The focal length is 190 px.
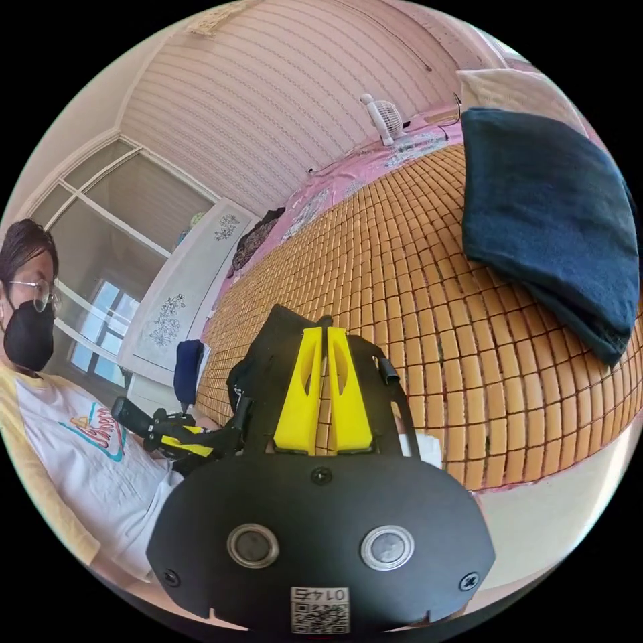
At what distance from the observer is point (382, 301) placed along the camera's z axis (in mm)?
296

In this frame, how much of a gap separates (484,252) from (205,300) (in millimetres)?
1566

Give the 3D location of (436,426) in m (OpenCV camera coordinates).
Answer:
(0.126, 0.110, 0.170)

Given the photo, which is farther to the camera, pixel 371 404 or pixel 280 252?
pixel 280 252

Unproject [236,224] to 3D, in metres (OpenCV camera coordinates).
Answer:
(-0.848, -1.021, 1.582)

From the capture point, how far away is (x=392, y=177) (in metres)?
0.469

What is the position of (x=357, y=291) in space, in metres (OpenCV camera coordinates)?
(0.065, -0.069, 0.345)

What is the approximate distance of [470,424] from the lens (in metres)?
0.146

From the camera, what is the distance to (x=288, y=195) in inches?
61.01

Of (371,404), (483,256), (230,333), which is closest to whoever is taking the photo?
(371,404)

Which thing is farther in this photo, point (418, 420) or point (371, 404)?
point (418, 420)

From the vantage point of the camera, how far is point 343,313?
343 millimetres

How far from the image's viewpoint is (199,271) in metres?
1.283

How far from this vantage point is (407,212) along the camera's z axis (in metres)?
0.351

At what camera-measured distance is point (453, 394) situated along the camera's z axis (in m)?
0.172

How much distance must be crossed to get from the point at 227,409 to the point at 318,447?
0.372 metres

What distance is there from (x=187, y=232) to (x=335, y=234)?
5.822ft

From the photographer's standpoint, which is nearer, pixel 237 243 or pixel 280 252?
pixel 280 252

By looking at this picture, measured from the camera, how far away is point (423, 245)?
0.285 metres

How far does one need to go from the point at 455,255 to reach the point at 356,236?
0.263 metres

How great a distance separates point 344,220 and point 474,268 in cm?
42.4

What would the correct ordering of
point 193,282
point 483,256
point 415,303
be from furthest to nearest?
1. point 193,282
2. point 415,303
3. point 483,256

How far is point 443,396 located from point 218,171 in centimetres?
228.4
